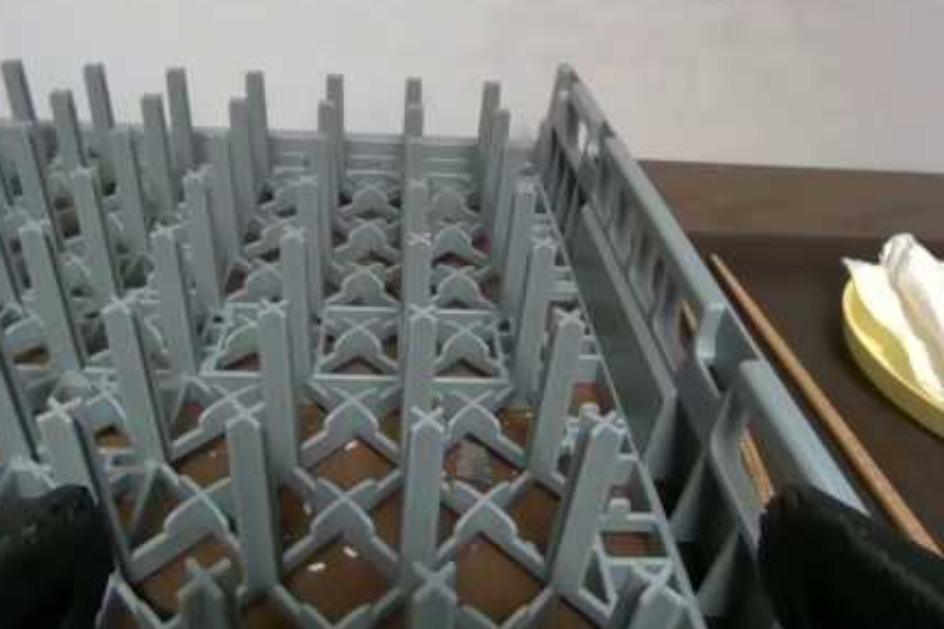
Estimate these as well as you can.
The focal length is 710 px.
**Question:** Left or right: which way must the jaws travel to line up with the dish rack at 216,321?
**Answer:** Left

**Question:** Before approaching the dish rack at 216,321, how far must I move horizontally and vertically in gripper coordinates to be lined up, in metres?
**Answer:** Left: 0.110 meters; down: 0.112 meters

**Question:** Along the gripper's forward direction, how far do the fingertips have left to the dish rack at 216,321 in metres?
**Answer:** Approximately 0.251 meters

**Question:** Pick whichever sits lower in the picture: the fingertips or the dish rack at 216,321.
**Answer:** The fingertips

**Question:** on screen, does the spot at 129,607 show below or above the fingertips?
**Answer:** Below

